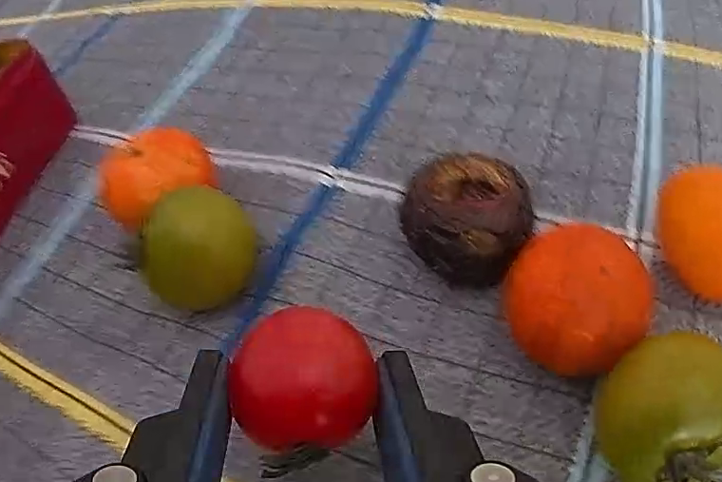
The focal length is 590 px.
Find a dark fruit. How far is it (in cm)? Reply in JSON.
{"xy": [464, 213], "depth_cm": 14.8}
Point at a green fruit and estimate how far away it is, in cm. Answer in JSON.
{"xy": [199, 235], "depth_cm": 15.9}
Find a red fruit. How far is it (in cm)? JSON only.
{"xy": [300, 372], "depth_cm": 10.2}
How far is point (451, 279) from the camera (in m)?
0.157
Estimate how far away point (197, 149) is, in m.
0.195
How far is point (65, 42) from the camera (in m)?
0.351
